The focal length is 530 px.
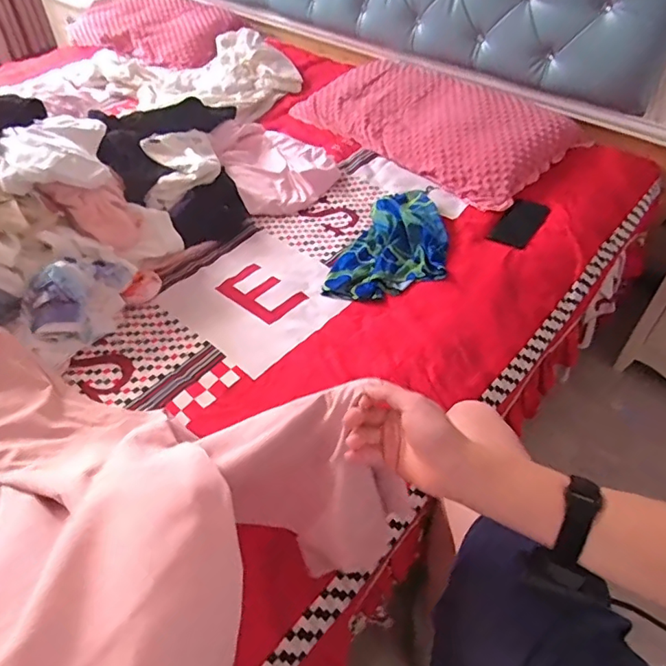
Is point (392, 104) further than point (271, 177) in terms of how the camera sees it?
Yes

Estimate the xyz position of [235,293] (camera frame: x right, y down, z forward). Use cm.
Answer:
(-18.7, -7.6, 102.7)

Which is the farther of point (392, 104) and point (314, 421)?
point (392, 104)

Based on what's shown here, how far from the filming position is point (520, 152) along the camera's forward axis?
1.20 metres

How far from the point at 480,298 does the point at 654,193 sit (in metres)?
0.60

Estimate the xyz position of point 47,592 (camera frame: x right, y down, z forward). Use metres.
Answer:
(-0.209, 0.190, 0.390)

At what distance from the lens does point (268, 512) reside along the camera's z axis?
0.68m

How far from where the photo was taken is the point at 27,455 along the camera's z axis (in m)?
0.69

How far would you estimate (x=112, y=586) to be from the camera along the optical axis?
16.35 inches

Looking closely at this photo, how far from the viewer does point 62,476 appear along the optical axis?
2.151 feet

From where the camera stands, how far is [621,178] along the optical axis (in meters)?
1.22

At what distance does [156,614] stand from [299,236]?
84.6 centimetres

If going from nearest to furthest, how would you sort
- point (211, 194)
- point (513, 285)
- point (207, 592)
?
point (207, 592)
point (513, 285)
point (211, 194)

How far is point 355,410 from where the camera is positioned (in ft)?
1.73

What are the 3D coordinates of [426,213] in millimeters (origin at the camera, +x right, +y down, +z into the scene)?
(196, -250, 1115)

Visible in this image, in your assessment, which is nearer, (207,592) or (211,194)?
(207,592)

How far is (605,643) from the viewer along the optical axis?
1.604 feet

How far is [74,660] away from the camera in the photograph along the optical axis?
35.6cm

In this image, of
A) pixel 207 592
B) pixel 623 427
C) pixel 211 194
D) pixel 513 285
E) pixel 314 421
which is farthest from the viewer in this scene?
pixel 623 427

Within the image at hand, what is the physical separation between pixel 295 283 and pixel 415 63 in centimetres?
88.4

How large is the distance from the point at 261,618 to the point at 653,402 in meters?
1.16

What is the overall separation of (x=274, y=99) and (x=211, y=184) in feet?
1.73

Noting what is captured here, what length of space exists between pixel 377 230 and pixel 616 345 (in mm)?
770
